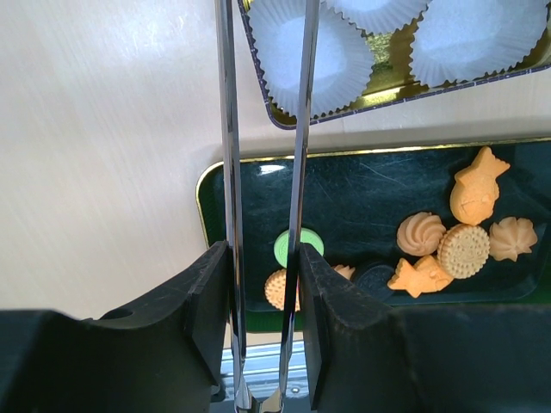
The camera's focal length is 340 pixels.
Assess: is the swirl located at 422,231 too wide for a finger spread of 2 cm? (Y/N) Y
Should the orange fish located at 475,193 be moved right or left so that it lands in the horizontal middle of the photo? left
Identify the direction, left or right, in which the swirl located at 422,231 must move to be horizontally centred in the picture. left
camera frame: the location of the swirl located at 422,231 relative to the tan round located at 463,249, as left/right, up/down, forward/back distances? 3.4 cm to the left / 1.4 cm up / 0.2 cm forward
